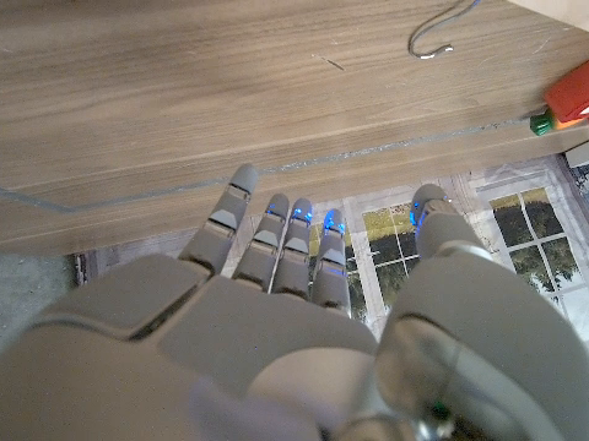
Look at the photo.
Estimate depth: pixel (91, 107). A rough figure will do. approx. 0.24 meters
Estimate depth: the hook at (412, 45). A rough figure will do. approx. 0.22 meters
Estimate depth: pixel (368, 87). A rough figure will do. approx. 0.27 meters
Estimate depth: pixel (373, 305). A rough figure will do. approx. 0.62 meters
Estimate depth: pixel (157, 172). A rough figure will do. approx. 0.36 meters
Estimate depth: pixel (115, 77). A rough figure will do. approx. 0.21 meters
